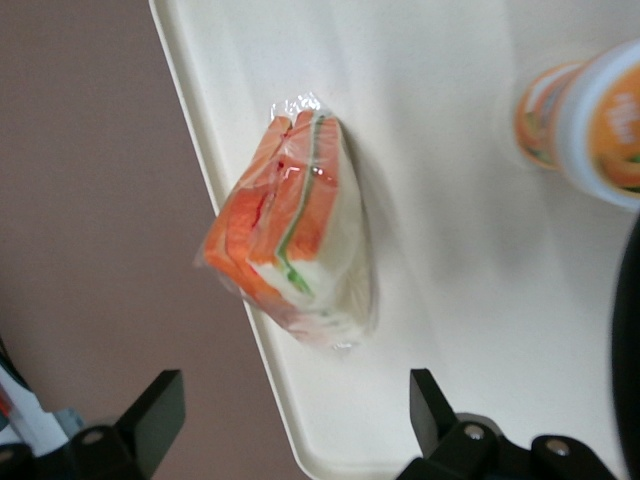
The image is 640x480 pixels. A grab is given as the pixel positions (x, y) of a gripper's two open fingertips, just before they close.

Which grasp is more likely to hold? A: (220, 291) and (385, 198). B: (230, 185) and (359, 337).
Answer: A

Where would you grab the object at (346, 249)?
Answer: [[201, 256], [383, 256]]

